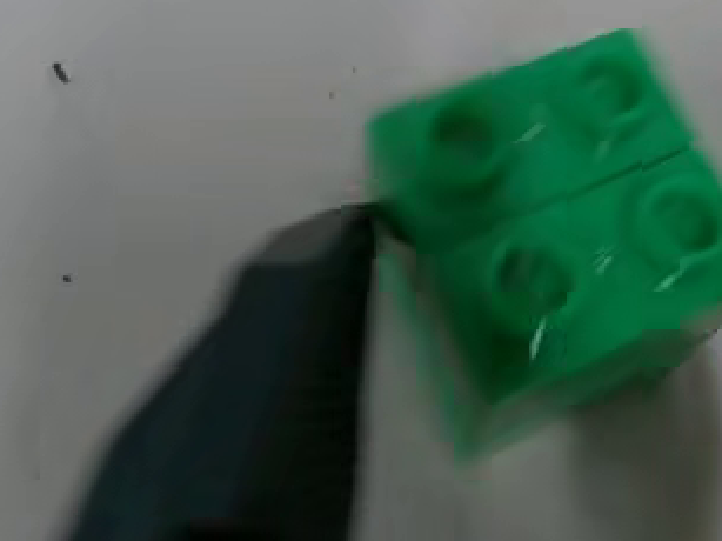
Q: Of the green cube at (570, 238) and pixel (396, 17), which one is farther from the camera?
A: pixel (396, 17)
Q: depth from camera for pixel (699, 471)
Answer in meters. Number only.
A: 0.120
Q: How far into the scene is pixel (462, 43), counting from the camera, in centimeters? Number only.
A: 14.8
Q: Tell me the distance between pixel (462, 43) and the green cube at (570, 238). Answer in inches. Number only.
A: 2.5
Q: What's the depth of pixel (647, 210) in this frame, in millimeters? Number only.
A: 97
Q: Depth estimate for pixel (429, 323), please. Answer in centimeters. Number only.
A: 10.7
